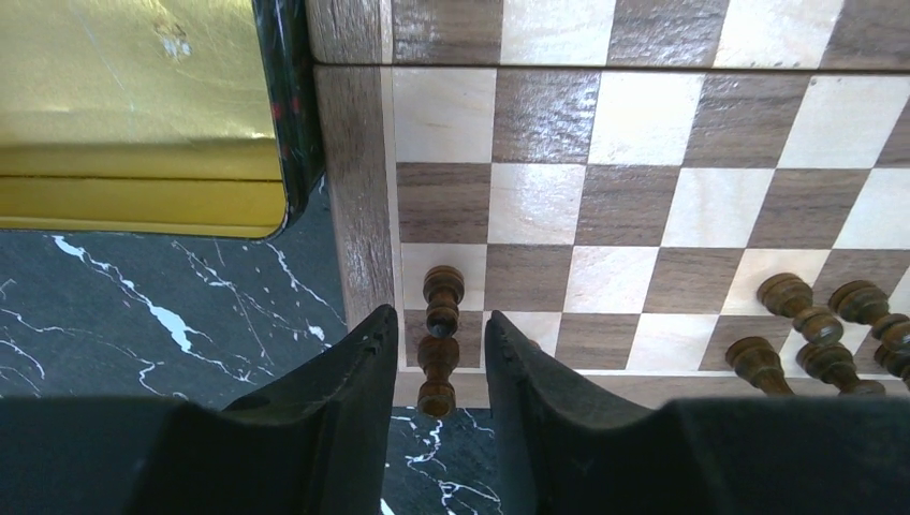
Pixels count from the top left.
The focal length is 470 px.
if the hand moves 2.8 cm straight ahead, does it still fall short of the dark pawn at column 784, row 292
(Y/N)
N
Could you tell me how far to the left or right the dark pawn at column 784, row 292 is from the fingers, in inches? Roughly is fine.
right 5 in
